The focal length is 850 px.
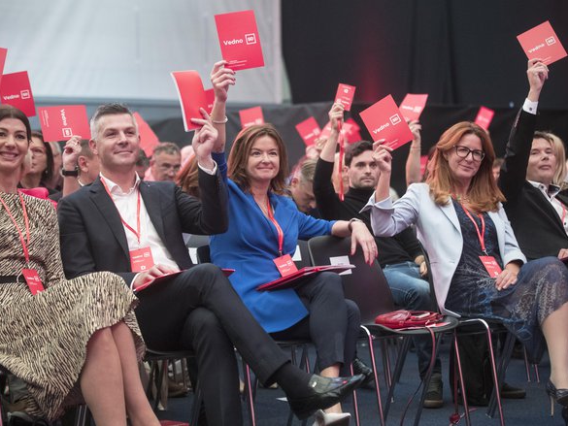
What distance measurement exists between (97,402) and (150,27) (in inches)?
248

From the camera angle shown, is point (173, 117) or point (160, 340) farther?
point (173, 117)

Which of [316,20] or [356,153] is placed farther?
[316,20]

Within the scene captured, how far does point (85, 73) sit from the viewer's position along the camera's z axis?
8.13 m

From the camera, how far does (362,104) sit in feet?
25.9

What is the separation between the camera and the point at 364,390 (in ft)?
16.2

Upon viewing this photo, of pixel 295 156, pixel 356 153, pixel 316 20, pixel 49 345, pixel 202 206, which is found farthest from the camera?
pixel 316 20

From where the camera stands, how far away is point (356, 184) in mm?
5098

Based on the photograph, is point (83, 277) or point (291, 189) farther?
point (291, 189)

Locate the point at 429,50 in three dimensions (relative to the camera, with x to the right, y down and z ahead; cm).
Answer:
(166, -184, 971)

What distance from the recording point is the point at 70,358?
8.97ft

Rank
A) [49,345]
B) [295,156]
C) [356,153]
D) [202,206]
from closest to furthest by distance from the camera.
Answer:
[49,345]
[202,206]
[356,153]
[295,156]

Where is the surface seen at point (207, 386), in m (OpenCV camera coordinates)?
(-0.26, 0.60, 2.91)

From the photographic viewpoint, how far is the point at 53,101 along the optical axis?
7642 mm

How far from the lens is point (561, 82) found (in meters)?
10.2

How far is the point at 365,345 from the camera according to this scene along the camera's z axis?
619 cm

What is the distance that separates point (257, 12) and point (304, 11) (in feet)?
1.89

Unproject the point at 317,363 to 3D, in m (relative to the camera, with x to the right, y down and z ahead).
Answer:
(0.13, 0.55, 3.14)

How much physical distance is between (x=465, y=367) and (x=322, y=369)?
4.81 ft

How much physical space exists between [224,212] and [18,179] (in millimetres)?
805

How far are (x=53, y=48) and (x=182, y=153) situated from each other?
2.34 meters

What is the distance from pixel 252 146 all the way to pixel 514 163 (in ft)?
4.70

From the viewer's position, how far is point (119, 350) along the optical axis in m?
2.78
